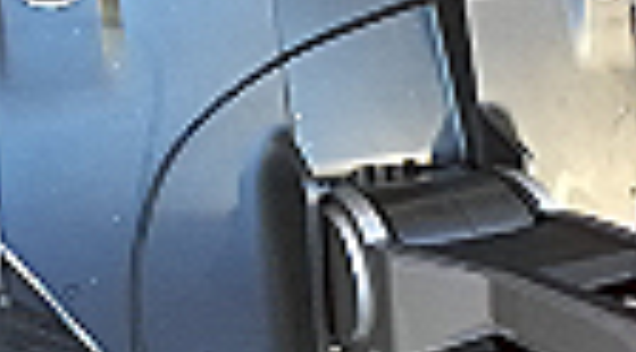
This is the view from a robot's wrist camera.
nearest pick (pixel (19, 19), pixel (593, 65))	Pixel (19, 19).
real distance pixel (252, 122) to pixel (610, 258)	25.7 centimetres.
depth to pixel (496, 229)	36.2 centimetres.
